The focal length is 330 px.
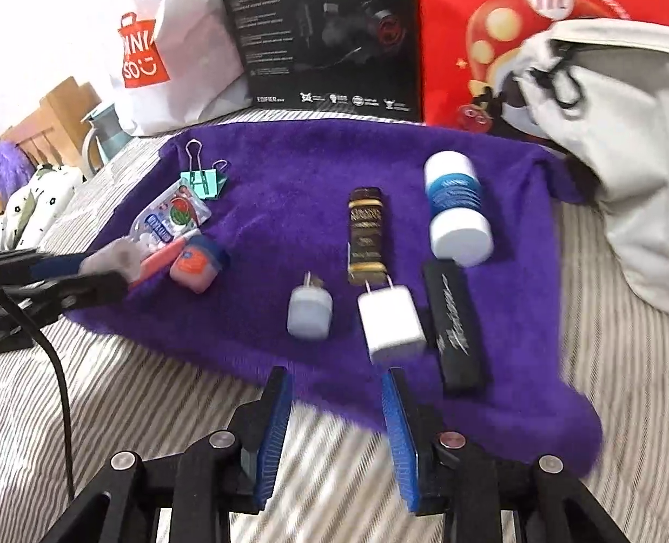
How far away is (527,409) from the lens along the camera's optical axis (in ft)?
0.370

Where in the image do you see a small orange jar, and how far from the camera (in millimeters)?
(195, 262), 209 millimeters

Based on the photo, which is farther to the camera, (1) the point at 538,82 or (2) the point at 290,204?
(2) the point at 290,204

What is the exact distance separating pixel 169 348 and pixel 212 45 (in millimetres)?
338

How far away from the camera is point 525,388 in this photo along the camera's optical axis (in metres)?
0.123

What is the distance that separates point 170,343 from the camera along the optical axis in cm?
16.7

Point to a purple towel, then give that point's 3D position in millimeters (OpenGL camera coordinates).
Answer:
[287, 167], at (-42, 92, -283)

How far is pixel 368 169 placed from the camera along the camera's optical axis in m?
0.262

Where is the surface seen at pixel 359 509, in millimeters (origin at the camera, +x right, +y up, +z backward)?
(12, -113, -129)

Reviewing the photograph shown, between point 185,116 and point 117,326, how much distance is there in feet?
0.993

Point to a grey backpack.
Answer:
[654, 152]

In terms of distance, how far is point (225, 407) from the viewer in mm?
170

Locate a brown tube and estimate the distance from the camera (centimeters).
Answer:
[365, 234], 21.0 centimeters

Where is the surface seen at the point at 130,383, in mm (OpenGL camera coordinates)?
(-141, -75, -188)

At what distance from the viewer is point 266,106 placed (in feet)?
1.243

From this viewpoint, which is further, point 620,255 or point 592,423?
point 620,255

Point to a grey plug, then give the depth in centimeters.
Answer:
(310, 310), 17.3 centimeters

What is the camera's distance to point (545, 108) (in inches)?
6.63

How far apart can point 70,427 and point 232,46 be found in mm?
418

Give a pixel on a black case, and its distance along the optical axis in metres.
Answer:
[454, 324], 0.163 metres

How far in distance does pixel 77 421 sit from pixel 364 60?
399 millimetres

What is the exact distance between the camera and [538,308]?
147mm

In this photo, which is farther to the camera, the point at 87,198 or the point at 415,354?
the point at 87,198
